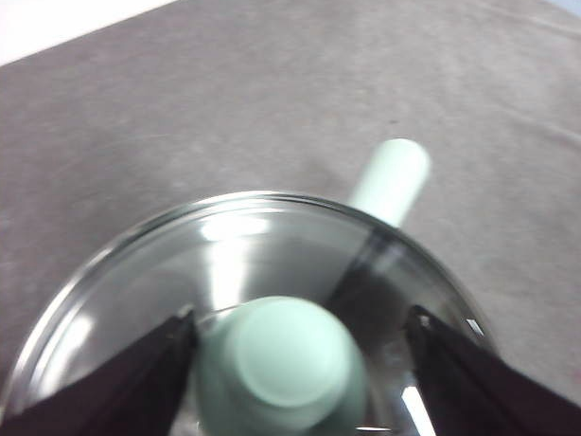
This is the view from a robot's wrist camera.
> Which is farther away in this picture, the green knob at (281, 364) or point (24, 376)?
point (24, 376)
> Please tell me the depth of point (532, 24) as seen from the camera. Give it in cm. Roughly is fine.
around 55 centimeters
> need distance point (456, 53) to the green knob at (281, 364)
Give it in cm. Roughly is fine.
around 49 centimeters
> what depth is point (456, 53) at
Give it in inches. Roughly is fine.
around 19 inches
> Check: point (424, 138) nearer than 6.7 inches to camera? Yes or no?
no
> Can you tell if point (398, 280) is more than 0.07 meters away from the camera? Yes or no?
yes
